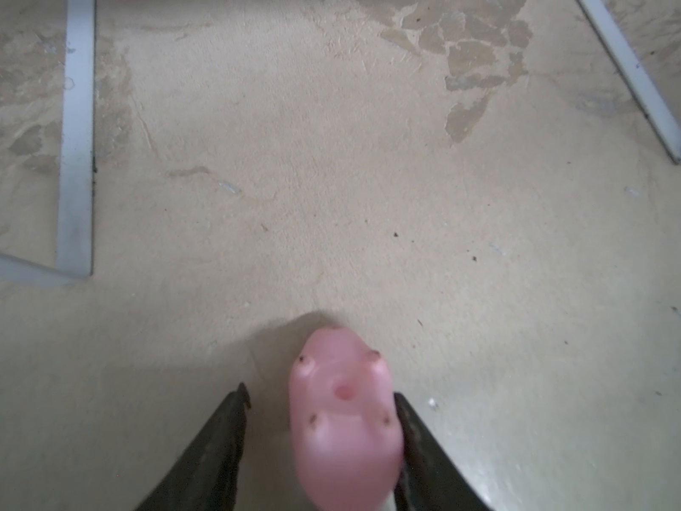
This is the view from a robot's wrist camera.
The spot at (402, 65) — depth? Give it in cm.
15.0

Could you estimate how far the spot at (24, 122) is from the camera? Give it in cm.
11.3

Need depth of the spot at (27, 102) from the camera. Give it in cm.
11.6

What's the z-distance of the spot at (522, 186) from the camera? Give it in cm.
14.0

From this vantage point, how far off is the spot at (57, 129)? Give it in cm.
11.4

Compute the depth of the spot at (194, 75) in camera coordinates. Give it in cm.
13.1

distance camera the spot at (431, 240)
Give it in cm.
12.7

